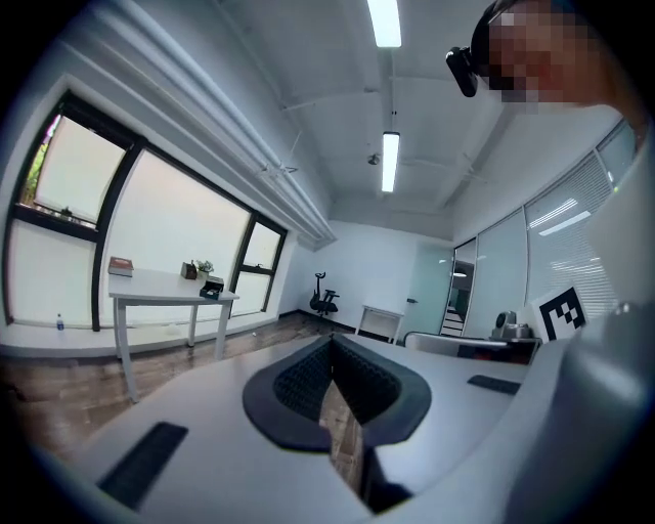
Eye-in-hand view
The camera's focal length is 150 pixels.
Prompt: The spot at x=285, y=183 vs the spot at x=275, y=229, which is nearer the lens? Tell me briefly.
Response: Should be the spot at x=285, y=183.

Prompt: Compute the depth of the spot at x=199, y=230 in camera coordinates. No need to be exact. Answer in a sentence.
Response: Its depth is about 5 ft.

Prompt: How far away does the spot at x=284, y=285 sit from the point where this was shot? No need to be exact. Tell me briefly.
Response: 9 ft.

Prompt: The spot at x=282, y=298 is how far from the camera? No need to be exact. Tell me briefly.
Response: Approximately 10 ft.

